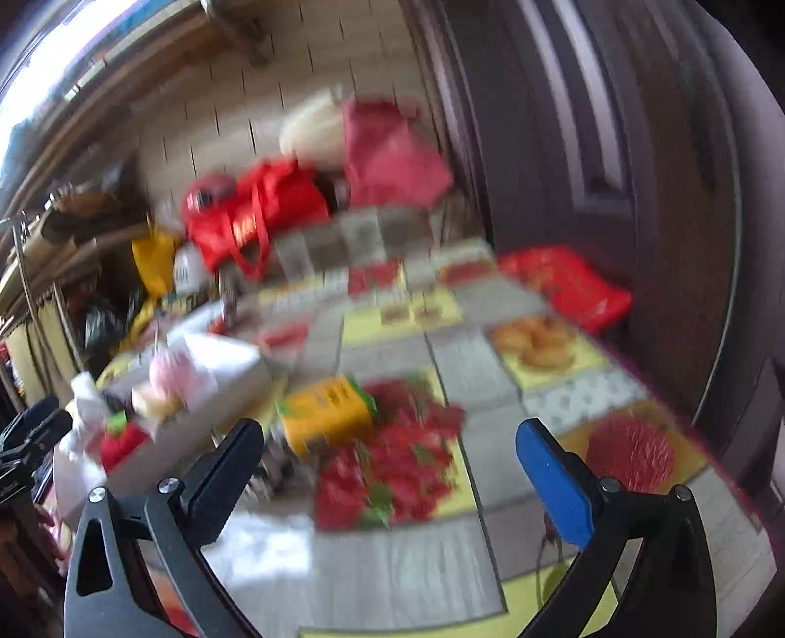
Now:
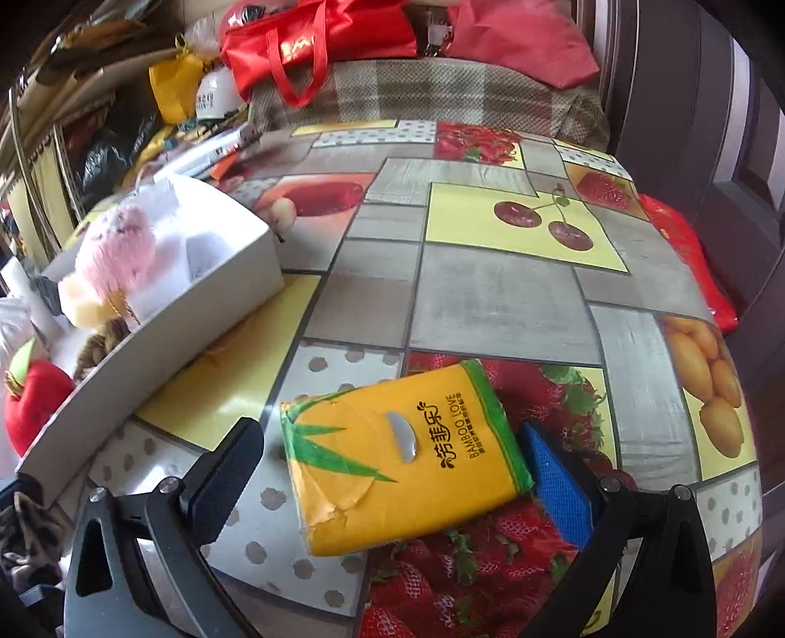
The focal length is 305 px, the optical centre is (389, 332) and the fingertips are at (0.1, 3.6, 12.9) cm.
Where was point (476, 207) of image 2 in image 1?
[372, 320]
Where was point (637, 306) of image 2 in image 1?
[467, 332]
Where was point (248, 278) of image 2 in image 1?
[253, 380]
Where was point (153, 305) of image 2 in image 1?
[197, 404]
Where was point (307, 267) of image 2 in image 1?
[282, 373]
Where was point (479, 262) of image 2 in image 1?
[369, 347]
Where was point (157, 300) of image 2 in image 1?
[199, 401]
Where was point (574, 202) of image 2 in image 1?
[438, 290]
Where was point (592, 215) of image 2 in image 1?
[449, 293]
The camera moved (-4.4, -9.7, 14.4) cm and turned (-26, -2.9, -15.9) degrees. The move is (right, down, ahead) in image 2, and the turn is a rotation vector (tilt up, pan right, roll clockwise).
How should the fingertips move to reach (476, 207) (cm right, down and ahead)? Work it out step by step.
In image 1: (372, 320)
Lens distortion: too large to triangulate
Depth ≈ 22.0 cm
Right of the camera ≈ 6.9 cm
Down from the camera ≈ -9.9 cm
From the fingertips = (right, down, depth) - fingertips = (6.9, -9.9, 22.0) - (0.1, 3.6, 12.9) = (6.8, -13.5, 9.1) cm
Between the fingers? no
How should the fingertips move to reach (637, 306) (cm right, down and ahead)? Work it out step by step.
In image 1: (467, 332)
Lens distortion: too large to triangulate
Depth ≈ 15.0 cm
Right of the camera ≈ 16.4 cm
Down from the camera ≈ -1.7 cm
From the fingertips = (right, down, depth) - fingertips = (16.4, -1.7, 15.0) - (0.1, 3.6, 12.9) = (16.3, -5.3, 2.1) cm
Between the fingers? no
